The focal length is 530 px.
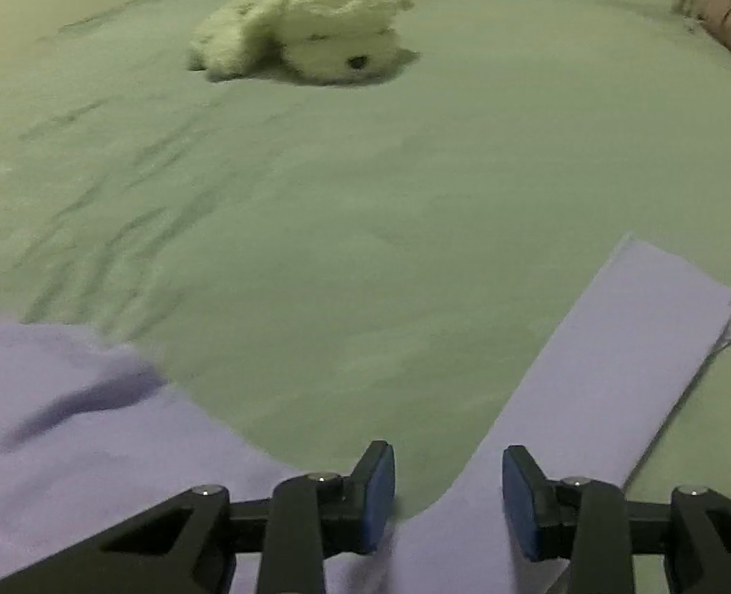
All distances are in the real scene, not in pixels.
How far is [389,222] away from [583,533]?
24.2 centimetres

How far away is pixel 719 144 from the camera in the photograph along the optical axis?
405mm

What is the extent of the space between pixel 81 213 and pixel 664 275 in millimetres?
368

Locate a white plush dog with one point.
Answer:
(306, 31)

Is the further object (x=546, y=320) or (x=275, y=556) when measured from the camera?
(x=546, y=320)

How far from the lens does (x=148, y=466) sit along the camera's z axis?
0.582 feet

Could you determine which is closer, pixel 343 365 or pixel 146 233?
pixel 343 365

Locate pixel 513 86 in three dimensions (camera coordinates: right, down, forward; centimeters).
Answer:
(14.0, -21.1, 48.6)

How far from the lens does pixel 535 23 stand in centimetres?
74.5

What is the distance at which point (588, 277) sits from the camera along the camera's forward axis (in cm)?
25.7

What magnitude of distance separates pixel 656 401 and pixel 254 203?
0.250 metres

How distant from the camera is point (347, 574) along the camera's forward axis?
0.459 ft

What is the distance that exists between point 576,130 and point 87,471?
41.4 cm

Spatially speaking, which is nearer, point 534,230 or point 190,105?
point 534,230

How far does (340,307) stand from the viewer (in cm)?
24.7

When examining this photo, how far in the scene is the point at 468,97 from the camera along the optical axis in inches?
18.10

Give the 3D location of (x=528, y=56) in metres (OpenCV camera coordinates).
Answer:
(0.188, -0.294, 0.577)

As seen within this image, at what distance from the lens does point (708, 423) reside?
0.598 ft
